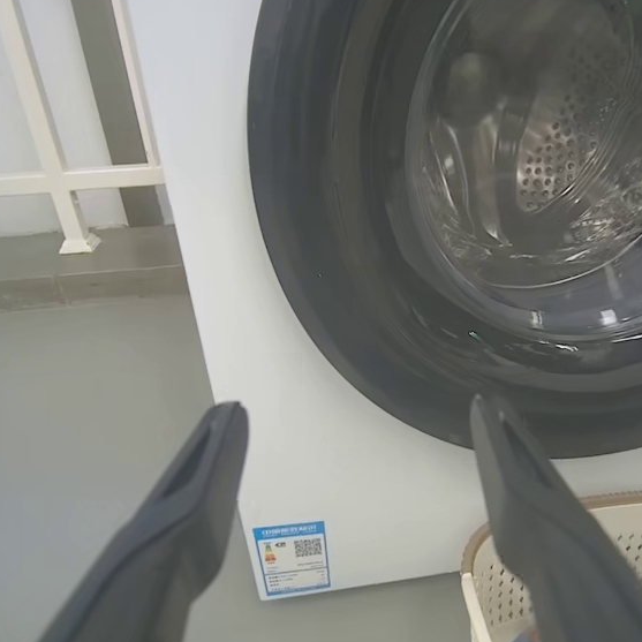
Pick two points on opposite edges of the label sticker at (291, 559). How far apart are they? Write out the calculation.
Real span ≈ 6.0 cm
Edge pixels: (260, 562), (326, 556)
Apparent span = √((326 - 260)² + (562 - 556)²) = 66 px
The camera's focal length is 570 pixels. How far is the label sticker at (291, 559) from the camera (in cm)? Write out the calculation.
Depth = focal length × real span / apparent span = 570 × 6.0 / 66 = 51.8 cm
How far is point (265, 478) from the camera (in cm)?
46.3
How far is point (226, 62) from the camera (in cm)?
32.1
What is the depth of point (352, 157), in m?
0.342
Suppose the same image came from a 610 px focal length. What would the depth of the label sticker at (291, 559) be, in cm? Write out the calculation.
Depth = focal length × real span / apparent span = 610 × 6.0 / 66 = 55.5 cm
